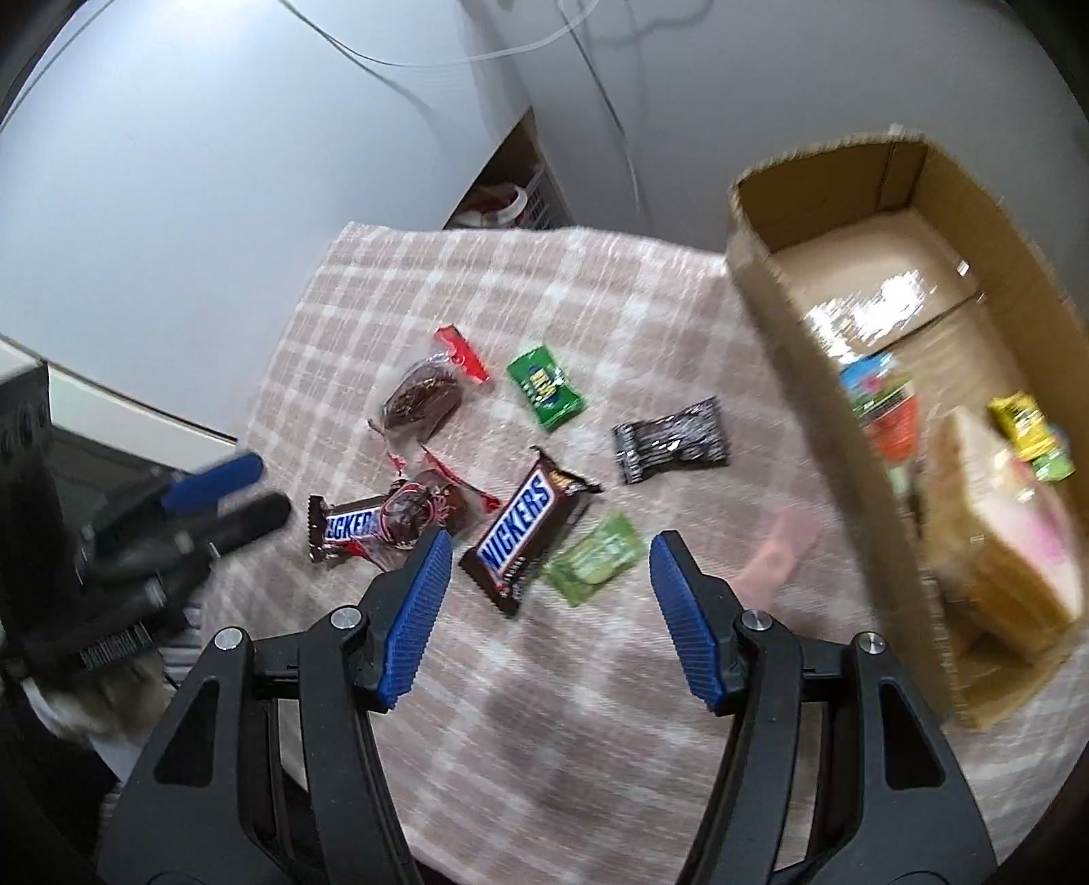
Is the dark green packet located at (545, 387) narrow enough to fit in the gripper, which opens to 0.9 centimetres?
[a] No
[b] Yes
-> [a]
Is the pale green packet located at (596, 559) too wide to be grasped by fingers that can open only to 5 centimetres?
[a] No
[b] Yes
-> [a]
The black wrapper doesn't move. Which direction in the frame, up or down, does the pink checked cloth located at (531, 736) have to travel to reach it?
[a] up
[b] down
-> [a]
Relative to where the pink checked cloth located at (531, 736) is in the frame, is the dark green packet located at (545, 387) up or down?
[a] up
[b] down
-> [a]
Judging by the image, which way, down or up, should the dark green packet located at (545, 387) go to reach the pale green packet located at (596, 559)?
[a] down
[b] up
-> [a]
